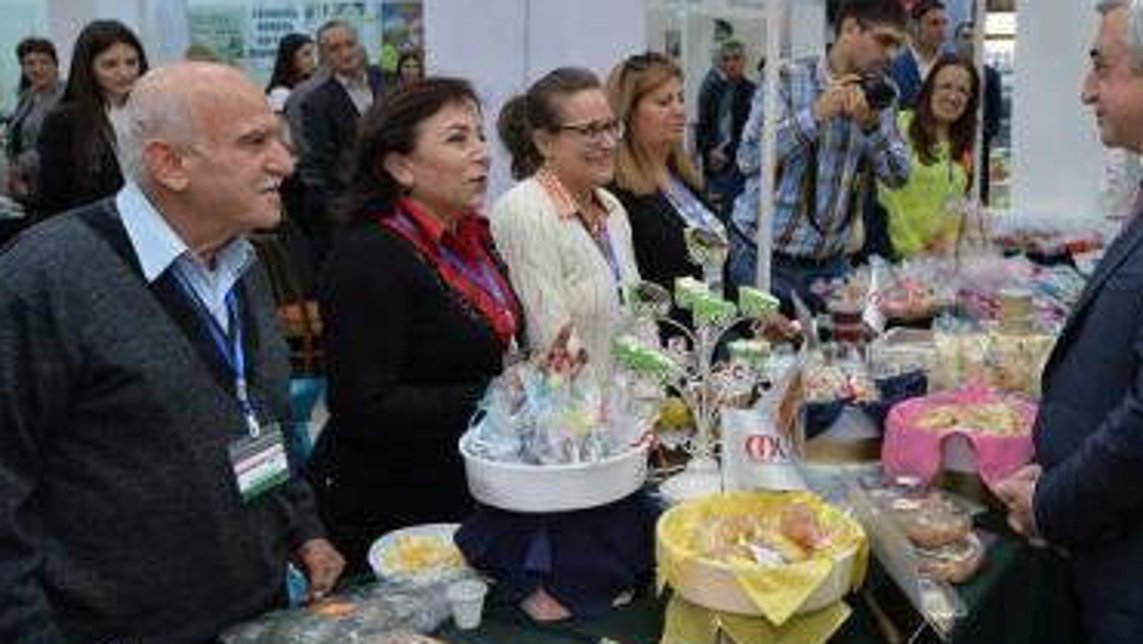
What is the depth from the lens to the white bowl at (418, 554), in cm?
159.3
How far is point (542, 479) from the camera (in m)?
1.445
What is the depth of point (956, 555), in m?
1.604
